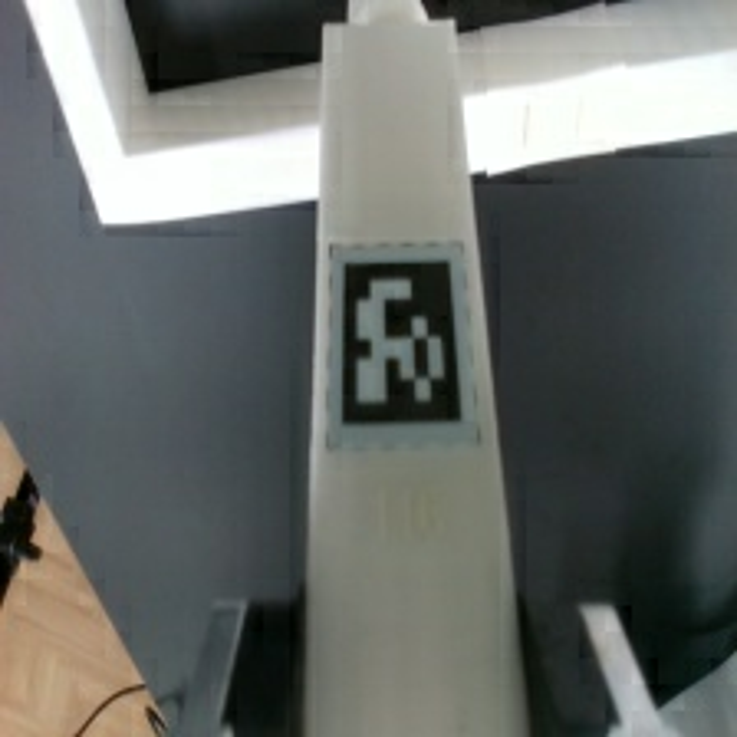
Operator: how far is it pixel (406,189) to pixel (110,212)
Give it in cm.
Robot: 18.2
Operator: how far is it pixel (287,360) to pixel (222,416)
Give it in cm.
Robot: 5.6
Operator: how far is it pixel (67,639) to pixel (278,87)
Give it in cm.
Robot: 241.2
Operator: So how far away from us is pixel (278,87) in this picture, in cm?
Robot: 22.8
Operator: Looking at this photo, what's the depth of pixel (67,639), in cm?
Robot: 217.2
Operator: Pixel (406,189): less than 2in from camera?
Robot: No
